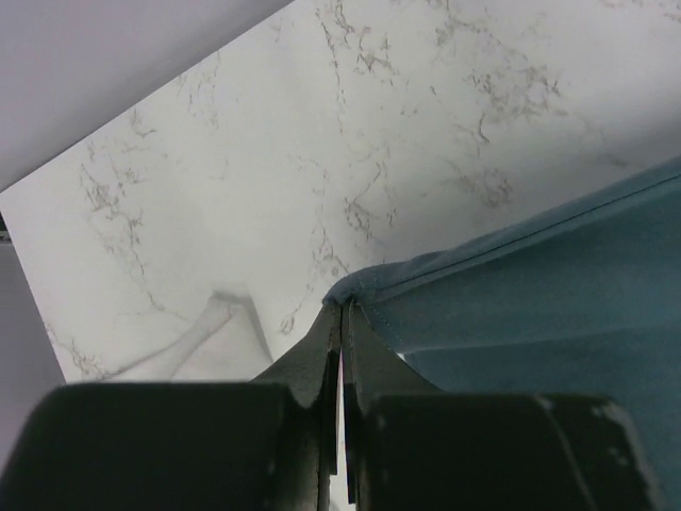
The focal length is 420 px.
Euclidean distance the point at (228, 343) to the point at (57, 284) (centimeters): 14.6
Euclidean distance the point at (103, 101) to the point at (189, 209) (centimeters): 8.4
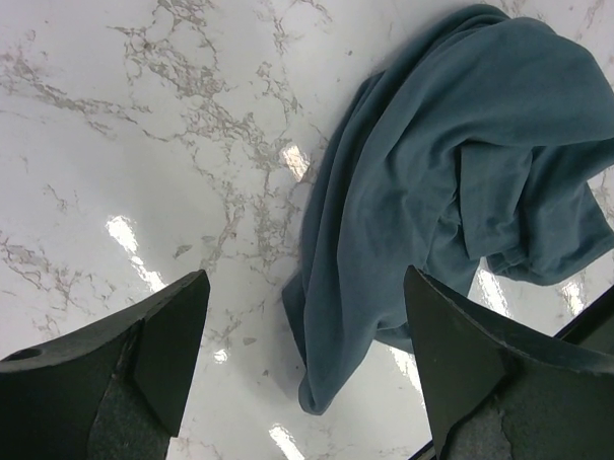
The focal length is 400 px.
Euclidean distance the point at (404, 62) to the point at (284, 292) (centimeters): 20.2
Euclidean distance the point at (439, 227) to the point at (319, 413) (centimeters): 18.4
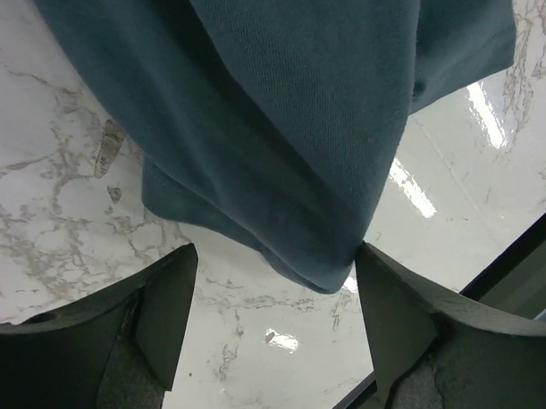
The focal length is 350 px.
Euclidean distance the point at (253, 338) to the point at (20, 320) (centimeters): 13.6
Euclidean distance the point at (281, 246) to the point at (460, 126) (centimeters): 14.4
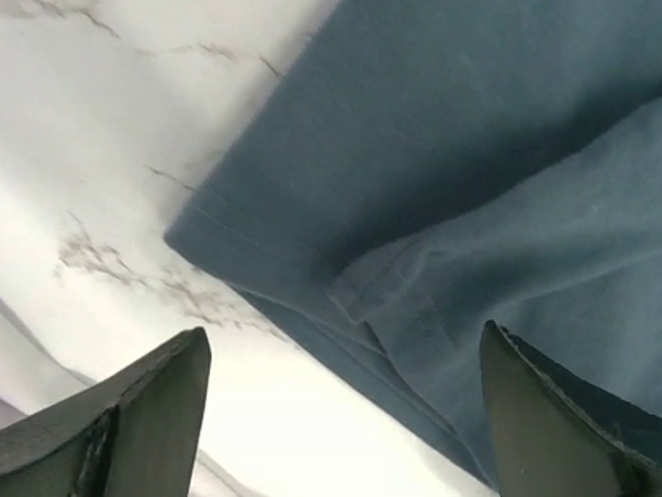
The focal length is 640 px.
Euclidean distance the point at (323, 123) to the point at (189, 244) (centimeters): 5.4
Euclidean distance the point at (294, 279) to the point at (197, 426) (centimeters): 7.1
